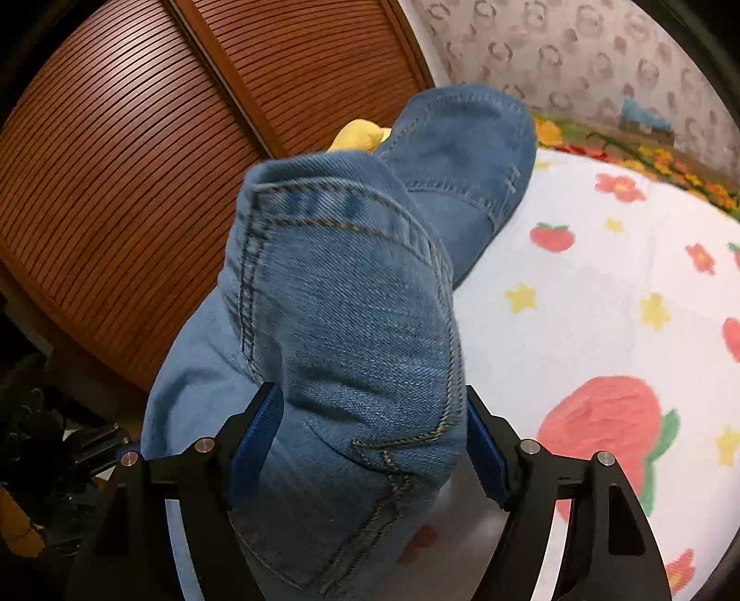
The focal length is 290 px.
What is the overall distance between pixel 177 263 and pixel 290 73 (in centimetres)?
54.4

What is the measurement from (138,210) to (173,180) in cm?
9.9

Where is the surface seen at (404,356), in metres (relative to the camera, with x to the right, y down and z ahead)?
(0.011, 0.011, 0.091)

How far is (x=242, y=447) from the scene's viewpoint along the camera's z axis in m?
0.07

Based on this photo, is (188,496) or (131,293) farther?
(131,293)

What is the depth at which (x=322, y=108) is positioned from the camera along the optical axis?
0.63 meters

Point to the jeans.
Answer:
(352, 315)

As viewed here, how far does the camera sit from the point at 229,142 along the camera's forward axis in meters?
0.54

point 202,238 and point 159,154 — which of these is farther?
point 202,238

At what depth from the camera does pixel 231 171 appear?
577 mm

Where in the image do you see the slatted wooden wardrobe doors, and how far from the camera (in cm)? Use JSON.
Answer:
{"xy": [139, 162], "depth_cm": 40.7}

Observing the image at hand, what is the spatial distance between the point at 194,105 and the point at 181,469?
725 mm

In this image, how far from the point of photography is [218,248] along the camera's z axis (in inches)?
24.66

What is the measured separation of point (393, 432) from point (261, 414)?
44 millimetres

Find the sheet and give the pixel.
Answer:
[600,301]

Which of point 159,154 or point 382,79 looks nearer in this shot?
point 159,154

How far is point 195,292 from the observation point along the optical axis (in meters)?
0.62

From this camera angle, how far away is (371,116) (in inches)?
29.33

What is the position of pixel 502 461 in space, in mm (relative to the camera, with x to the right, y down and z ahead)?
(38, 40, 72)

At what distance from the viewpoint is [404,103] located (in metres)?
0.81
